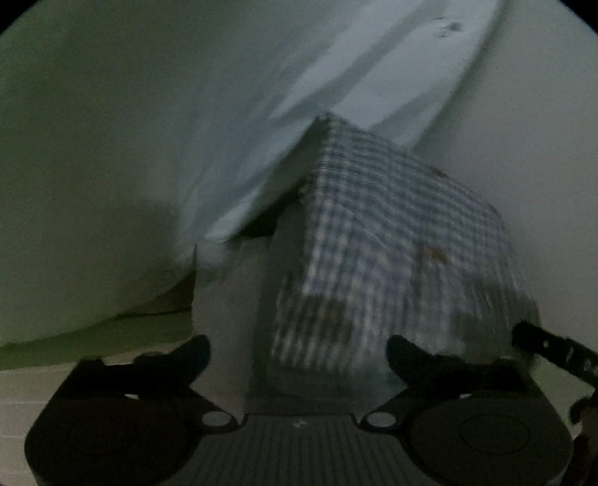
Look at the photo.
From the camera, how far is point (x=143, y=363)? Answer: around 8.4 centimeters
Would you say point (x=189, y=405) lies more than 4.7 centimeters from where the camera is? (yes/no) Answer: yes
What distance separates point (x=518, y=122) from the camera? Answer: around 23.4 centimeters
Pick the nearer of point (x=408, y=412) and point (x=503, y=174). Answer: point (x=408, y=412)
Looking at this photo, what's the depth of point (x=517, y=143)? Answer: around 24.5 centimeters
Tell me the distance from the viewpoint to point (x=512, y=140). Answer: around 24.9 centimeters
